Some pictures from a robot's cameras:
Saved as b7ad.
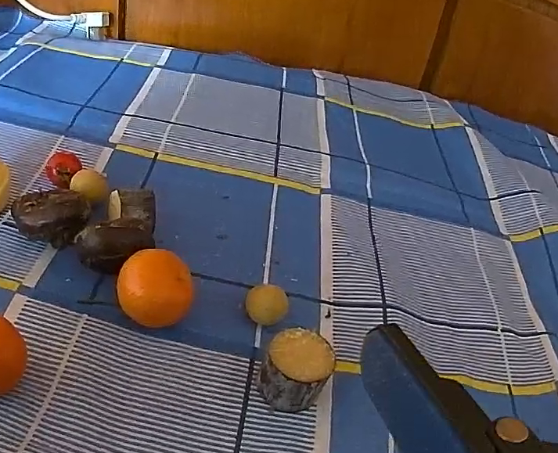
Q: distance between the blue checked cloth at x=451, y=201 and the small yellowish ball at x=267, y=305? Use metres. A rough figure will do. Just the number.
0.22
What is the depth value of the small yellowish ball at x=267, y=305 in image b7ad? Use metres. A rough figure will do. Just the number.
0.26
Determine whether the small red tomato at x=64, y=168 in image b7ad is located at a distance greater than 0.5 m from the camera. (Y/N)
N
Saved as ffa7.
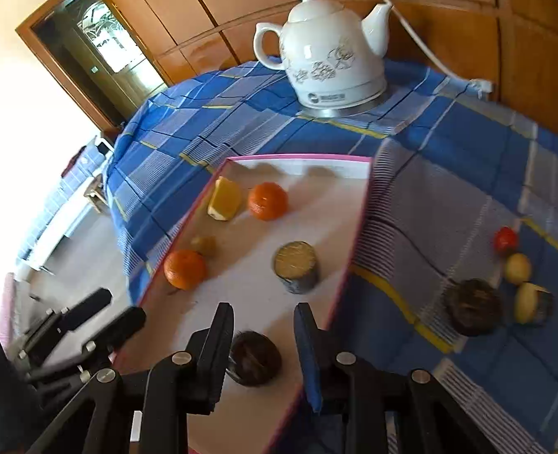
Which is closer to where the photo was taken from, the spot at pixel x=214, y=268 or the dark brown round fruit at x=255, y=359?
dark brown round fruit at x=255, y=359
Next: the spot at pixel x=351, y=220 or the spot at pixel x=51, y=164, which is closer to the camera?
spot at pixel x=351, y=220
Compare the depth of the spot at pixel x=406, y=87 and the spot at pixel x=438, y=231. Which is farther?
spot at pixel x=406, y=87
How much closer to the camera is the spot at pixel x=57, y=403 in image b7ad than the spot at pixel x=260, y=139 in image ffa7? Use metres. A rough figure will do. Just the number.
0.17
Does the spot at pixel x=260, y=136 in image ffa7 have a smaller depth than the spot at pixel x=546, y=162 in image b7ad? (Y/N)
Y
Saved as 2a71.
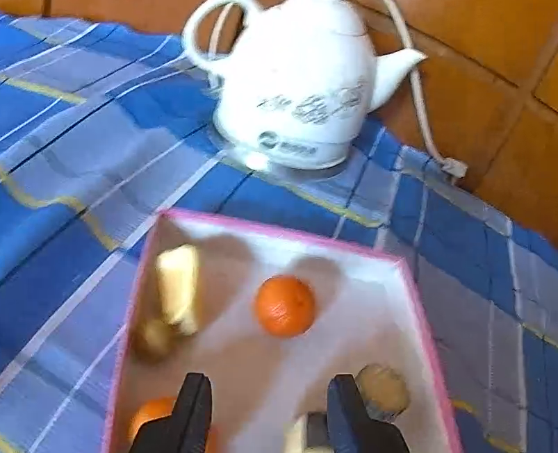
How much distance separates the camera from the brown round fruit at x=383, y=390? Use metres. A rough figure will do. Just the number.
0.22
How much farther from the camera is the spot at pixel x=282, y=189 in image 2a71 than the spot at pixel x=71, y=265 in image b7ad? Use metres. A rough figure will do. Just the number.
0.13
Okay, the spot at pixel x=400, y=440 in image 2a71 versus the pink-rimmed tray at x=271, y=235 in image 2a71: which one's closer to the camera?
spot at pixel x=400, y=440 in image 2a71
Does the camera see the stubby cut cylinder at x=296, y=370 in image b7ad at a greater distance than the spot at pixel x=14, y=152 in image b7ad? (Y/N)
N
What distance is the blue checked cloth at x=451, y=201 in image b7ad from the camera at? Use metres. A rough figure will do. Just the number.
0.41
